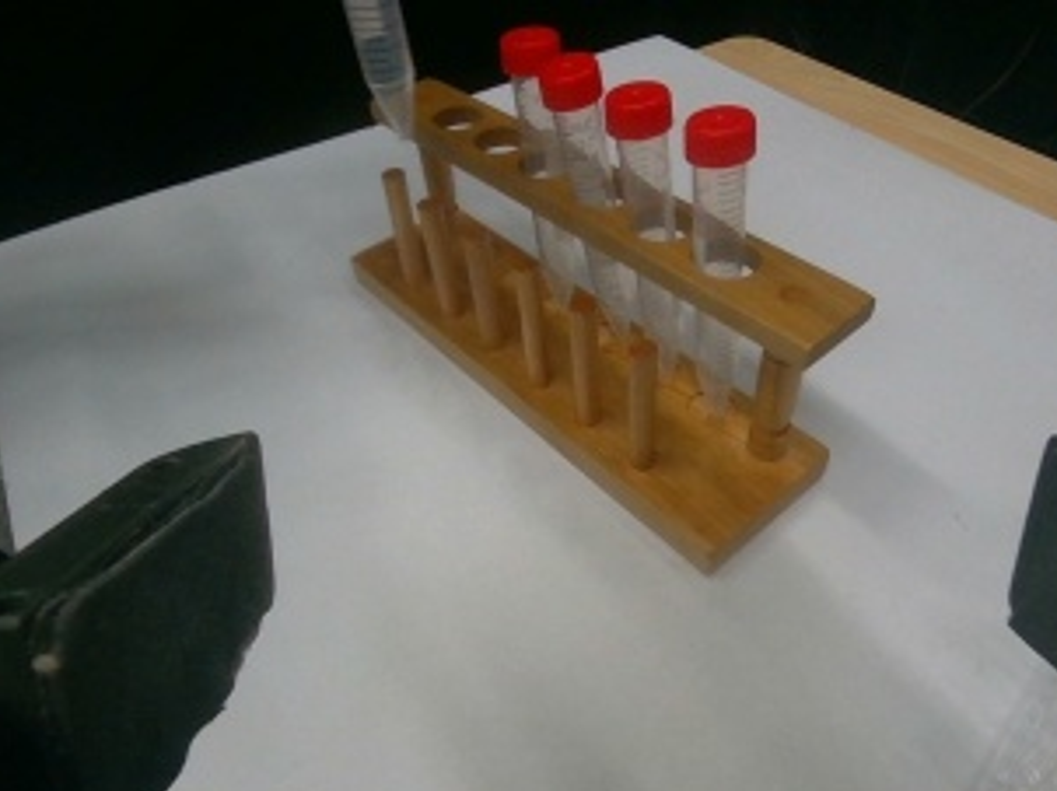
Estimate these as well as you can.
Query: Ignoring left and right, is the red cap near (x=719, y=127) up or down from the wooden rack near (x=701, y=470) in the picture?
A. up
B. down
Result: A. up
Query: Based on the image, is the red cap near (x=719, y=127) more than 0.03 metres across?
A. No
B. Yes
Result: A. No
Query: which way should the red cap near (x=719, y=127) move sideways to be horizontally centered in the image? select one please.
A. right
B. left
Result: B. left
